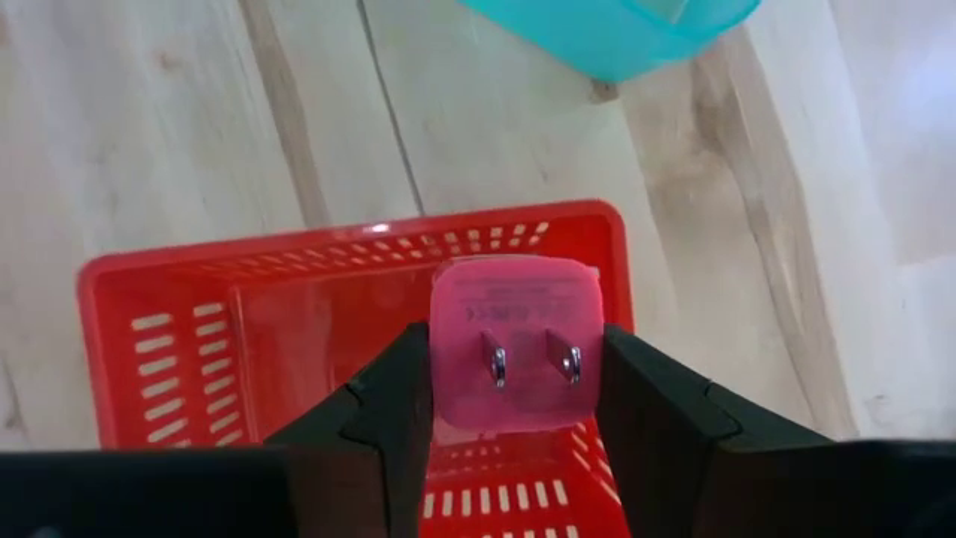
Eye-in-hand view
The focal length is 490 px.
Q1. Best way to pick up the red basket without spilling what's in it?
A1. Grip the rim and keep it level.

Q2. What's the minimum gripper opening that fits around the pink plug adapter at (516, 356) (centimetres)? A rough figure will do.
A2. 3

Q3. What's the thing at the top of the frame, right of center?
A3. It's part of a turquoise plastic container.

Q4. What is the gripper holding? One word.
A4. Charger

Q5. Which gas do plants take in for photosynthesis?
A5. Carbon dioxide

Q6. Depth to the pink plug adapter at (516, 356), please. Measure in centimetres. A rough figure will do.
A6. 9

